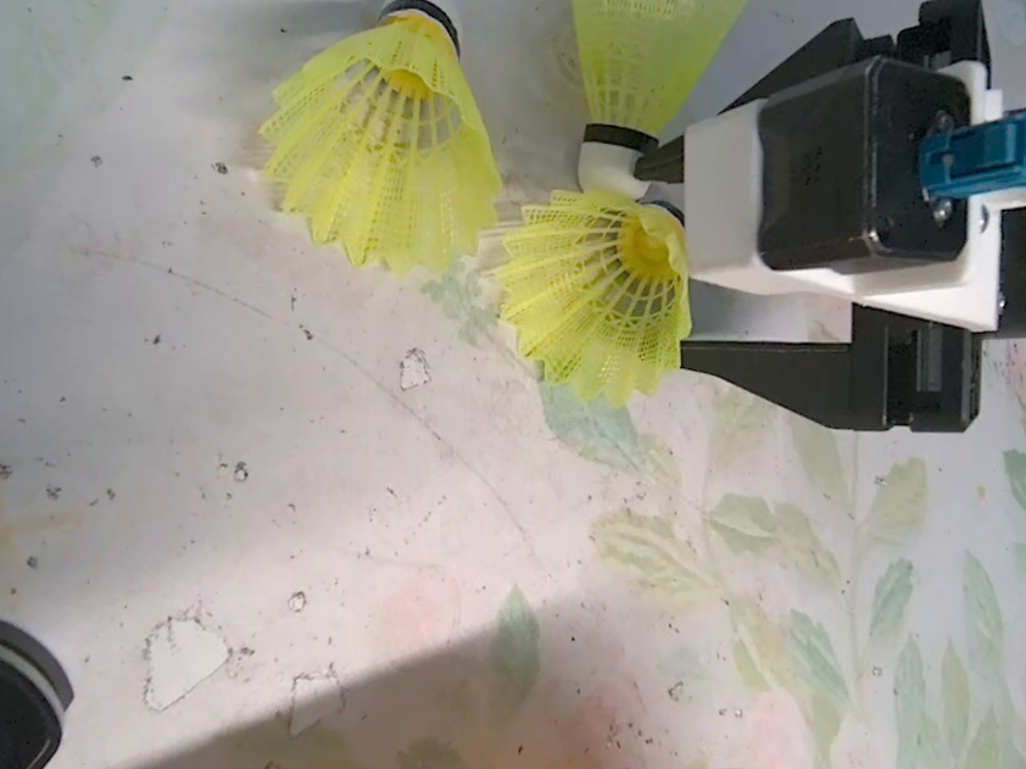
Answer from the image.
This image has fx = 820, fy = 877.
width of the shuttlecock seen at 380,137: 5.9cm
